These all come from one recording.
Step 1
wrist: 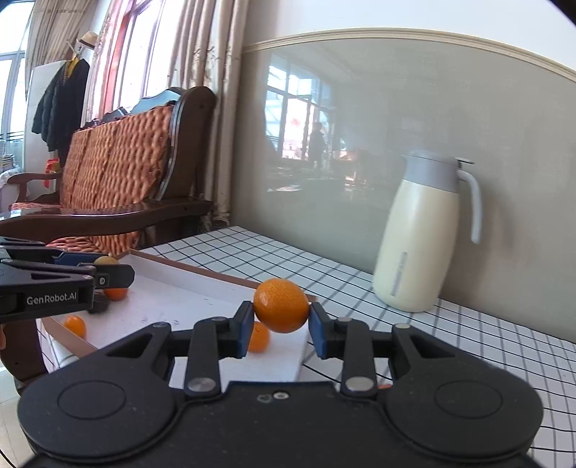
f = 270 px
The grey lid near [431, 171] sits 0.368 m from the camera.
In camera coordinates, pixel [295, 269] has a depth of 0.552 m.
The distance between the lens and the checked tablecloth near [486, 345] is 0.333 m.
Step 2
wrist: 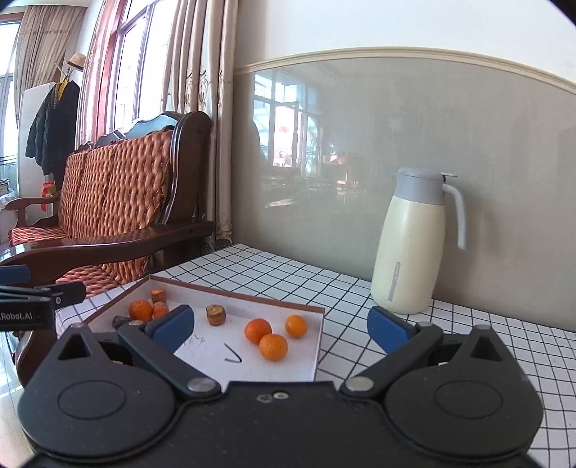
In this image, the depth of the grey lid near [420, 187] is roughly 0.421 m.
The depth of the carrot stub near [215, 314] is 0.418 m.
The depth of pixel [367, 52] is 0.509 m.
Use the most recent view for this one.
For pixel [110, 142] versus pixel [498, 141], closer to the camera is pixel [498, 141].
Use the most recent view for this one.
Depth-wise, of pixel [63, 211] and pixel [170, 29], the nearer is pixel [170, 29].
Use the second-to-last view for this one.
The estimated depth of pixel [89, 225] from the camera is 0.468 m.
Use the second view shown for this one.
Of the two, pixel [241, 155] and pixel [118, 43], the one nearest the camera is pixel [241, 155].
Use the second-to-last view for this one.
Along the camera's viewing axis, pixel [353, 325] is 0.094 m out.
